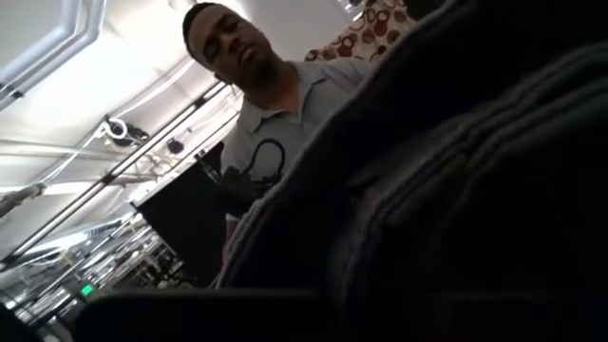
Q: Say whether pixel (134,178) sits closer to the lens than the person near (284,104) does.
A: no
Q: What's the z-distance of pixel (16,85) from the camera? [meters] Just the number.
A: 2.556
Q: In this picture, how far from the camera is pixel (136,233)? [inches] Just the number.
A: 167.2
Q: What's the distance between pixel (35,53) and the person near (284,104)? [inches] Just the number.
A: 117.6
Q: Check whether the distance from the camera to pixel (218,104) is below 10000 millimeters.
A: yes
